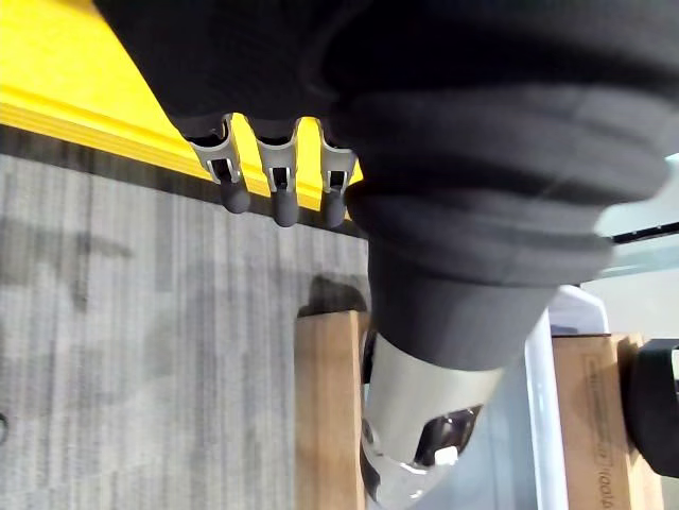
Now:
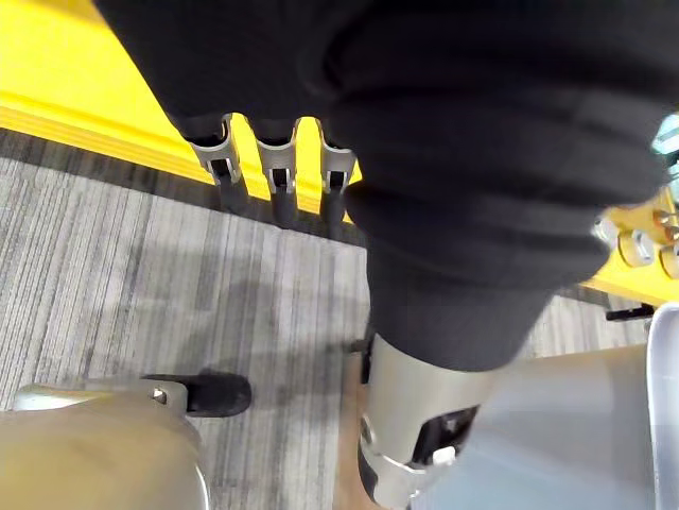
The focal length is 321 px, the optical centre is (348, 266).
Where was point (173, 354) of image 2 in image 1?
[141, 335]
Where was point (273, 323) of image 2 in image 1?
[233, 299]
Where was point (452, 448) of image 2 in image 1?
on the gripper
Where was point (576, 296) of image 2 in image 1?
hidden
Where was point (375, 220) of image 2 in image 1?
on the gripper
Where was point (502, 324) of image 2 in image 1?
on the gripper
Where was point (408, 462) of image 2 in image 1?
on the gripper
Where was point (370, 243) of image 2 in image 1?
on the gripper
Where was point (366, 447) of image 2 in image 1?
on the gripper
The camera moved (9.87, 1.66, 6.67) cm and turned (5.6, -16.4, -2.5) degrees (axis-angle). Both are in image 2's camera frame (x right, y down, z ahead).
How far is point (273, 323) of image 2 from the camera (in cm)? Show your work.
In image 1: (233, 299)
Lens distortion: small
With the camera's turn undone = (233, 299) rotated by (-5.6, 16.4, 2.5) degrees = (327, 326)
Parallax in x = 327 − 273 = 54 px
Pixels from centre = 327 − 348 = -21 px
Depth = (focal length × move right − pixels from centre × move ahead) ÷ parallax = (321 × 9.87 − (-21) × 6.67) ÷ 54 = (3168.27 − (-140.07)) ÷ 54 = 3308.34 ÷ 54 = 61.3 cm
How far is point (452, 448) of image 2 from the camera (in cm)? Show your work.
In image 1: it moves with the camera, so can't triangulate
Estimated depth ≈ 7.8 cm
